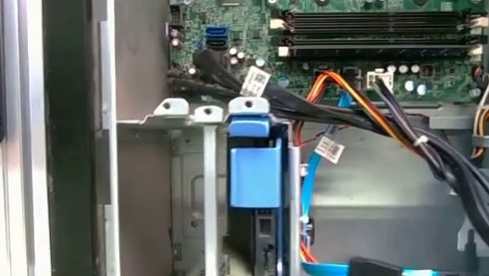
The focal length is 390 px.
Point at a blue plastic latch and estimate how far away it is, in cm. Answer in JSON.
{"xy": [255, 165], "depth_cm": 17.2}
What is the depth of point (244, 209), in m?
0.177
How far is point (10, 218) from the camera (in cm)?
34.2
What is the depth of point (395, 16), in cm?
29.8
